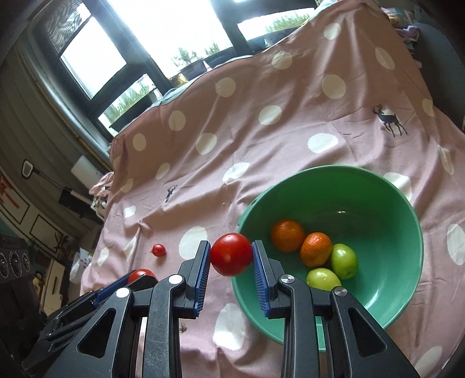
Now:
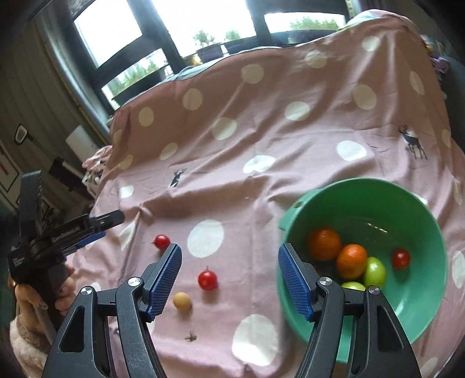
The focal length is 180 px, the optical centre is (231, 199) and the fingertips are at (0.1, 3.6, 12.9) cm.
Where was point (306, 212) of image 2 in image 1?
[261, 208]
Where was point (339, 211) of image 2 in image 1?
[299, 202]
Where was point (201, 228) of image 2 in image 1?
[190, 235]
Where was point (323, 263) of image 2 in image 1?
[288, 255]
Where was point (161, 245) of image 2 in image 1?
[158, 253]
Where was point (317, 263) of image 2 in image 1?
[282, 255]
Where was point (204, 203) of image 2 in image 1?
[190, 213]
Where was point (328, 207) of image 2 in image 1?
[286, 199]
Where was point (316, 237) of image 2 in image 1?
[276, 230]
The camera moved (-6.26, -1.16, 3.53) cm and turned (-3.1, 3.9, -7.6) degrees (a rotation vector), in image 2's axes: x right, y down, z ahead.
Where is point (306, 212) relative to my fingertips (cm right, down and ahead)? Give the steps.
In image 1: (261, 208)
Lens distortion: too large to triangulate
Depth by eye ≈ 18.8 cm
Right of the camera ≈ 8.3 cm
Down from the camera ≈ 1.4 cm
From the fingertips = (right, down, depth) - fingertips = (8.3, 1.4, 18.8) - (0.1, 3.6, 12.9) = (8.2, -2.2, 5.9) cm
Between the fingers? no
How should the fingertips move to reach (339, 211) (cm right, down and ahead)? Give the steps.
In image 1: (299, 202)
Lens distortion: too large to triangulate
Depth by eye ≈ 20.2 cm
Right of the camera ≈ 13.8 cm
Down from the camera ≈ 1.5 cm
From the fingertips = (right, down, depth) - fingertips = (13.8, 1.5, 20.2) - (0.1, 3.6, 12.9) = (13.7, -2.1, 7.3) cm
Between the fingers? no
